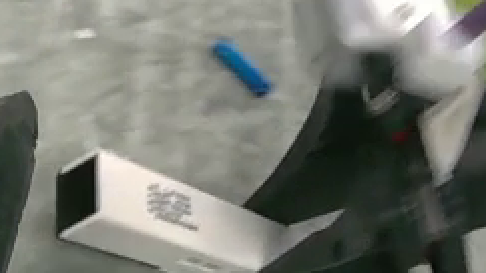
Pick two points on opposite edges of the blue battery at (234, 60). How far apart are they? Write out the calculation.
Actual size: about 4.2 cm
Edge pixels: (216, 42), (267, 93)
Apparent size = sqrt((267 - 216)^2 + (93 - 42)^2) = 72 px
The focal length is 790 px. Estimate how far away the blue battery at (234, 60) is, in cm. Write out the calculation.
Distance from the camera = focal length * actual size / apparent size = 790 * 4.2 / 72 = 46.1 cm
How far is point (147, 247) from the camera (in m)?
0.320
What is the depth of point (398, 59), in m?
0.239
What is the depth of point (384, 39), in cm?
23.3
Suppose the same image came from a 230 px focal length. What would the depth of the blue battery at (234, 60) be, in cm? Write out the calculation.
Distance from the camera = focal length * actual size / apparent size = 230 * 4.2 / 72 = 13.4 cm
